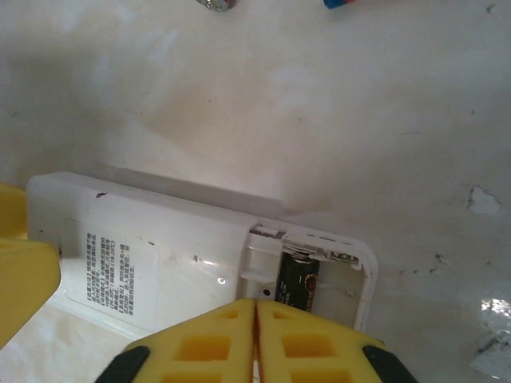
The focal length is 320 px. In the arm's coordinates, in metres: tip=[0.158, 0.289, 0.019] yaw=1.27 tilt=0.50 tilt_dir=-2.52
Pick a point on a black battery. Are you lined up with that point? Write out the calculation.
Black battery: pixel (297, 279)
Going straight down, the gripper lands at: (271, 296)
Gap right in the image ~ 0.012 m
Gap up in the image ~ 0.012 m
Image right, in the arm's axes = (cos(yaw), sin(yaw)) = (cos(1.27), sin(1.27)) = (0.296, 0.955)
Image up, in the arm's axes = (-sin(yaw), cos(yaw)) = (-0.955, 0.296)
Move = gap right * image right + gap up * image up = 0.012 * (0.296, 0.955) + 0.012 * (-0.955, 0.296) = (-0.008, 0.015) m
New position = tip + move = (0.158, 0.289) + (-0.008, 0.015) = (0.150, 0.304) m
Length of the move = sqrt((-0.008)**2 + 0.015**2) = 0.017 m
Lined up (within 0.02 m)? 0.017 < 0.02, so yes
